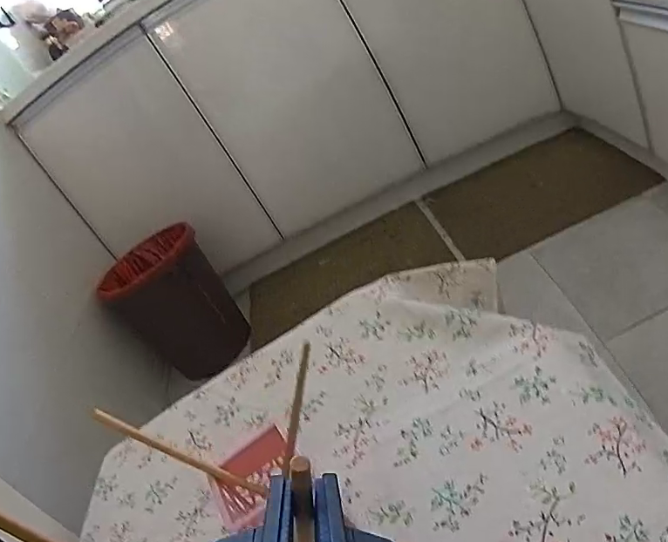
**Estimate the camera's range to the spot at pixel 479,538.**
35.9 cm

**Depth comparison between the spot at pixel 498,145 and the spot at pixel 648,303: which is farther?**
the spot at pixel 498,145

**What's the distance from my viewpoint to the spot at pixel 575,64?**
107.3 cm

